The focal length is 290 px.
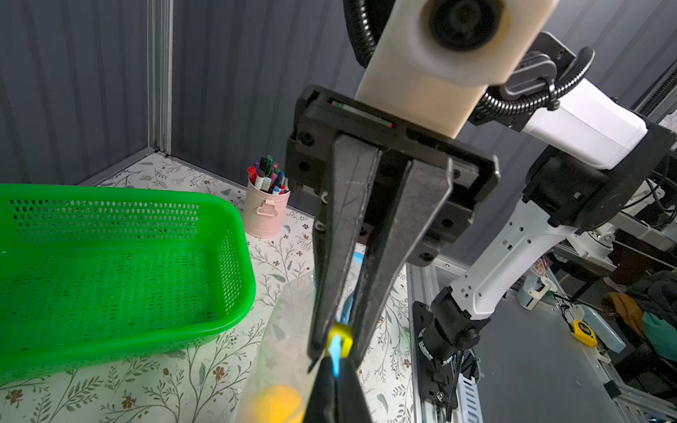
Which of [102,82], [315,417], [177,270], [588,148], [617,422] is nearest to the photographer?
[315,417]

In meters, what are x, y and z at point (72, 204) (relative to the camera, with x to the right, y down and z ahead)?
(-0.407, -0.010, 0.441)

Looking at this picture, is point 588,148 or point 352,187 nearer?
point 352,187

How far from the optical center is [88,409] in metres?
0.34

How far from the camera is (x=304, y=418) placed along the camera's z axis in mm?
70

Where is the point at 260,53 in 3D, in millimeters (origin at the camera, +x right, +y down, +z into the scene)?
(-174, -330, 639)

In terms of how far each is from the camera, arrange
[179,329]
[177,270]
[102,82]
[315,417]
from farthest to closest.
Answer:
[102,82] > [177,270] > [179,329] > [315,417]

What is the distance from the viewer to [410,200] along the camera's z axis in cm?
11.1

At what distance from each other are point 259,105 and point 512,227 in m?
0.59

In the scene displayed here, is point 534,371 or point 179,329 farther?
point 534,371

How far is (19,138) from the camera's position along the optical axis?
0.45 meters

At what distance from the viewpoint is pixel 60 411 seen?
1.088 ft

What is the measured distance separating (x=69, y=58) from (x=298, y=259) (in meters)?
0.52

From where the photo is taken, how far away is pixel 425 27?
0.07 meters

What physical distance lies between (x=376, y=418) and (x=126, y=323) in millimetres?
395

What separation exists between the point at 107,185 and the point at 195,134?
9.40 inches

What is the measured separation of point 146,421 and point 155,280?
7.73 inches

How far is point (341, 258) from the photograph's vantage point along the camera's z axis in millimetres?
102

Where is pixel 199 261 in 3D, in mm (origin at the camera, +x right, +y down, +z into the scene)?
(-257, 87, 536)

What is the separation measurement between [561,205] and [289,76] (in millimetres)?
566

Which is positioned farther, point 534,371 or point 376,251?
point 534,371

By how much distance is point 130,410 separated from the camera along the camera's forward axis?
1.162ft

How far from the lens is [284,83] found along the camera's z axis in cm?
66.3
